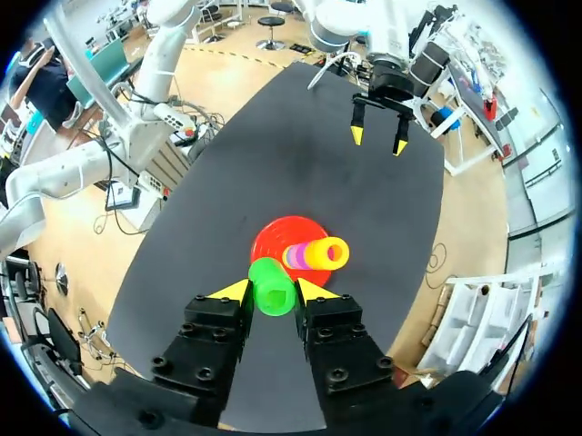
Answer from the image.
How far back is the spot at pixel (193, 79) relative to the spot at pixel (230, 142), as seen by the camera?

1042 mm

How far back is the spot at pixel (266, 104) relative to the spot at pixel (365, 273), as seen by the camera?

98 mm

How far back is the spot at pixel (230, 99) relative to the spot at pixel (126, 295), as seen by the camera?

1032 mm

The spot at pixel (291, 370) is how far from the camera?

331 mm

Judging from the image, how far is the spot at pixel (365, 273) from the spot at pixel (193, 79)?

2180 mm

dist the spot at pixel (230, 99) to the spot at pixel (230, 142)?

1253 mm

